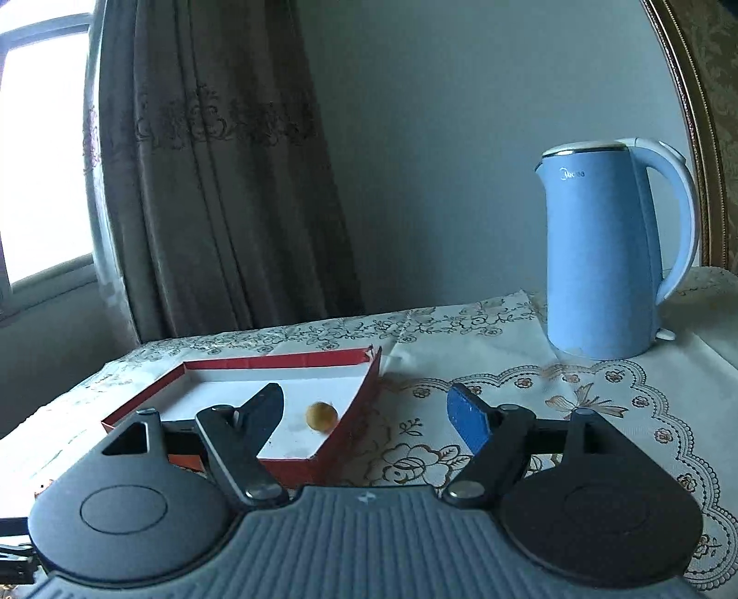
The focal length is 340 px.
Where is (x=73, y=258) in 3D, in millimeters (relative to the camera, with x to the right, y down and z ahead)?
(-899, -148, 769)

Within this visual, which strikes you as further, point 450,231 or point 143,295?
point 450,231

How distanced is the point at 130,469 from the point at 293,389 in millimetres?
360

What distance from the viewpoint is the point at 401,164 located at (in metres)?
1.120

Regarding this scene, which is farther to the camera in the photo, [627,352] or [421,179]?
[421,179]

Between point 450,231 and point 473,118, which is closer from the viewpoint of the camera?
point 473,118

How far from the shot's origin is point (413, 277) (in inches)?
49.04

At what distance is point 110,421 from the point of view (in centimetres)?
33.3

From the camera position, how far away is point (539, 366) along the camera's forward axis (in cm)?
33.3

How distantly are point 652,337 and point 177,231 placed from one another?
3.450ft

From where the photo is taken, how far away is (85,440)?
13.29 inches

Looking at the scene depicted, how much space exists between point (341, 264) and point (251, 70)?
2.862 ft

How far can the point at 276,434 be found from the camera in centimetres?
32.2

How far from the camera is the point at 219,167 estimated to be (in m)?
0.935

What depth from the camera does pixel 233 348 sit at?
0.604 metres

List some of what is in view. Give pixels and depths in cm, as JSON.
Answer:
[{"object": "red box", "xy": [365, 392], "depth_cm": 33.0}, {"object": "blue kettle", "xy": [609, 258], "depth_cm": 28.4}]

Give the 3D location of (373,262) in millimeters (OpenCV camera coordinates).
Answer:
(29, -170, 1327)

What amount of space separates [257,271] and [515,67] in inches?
41.26
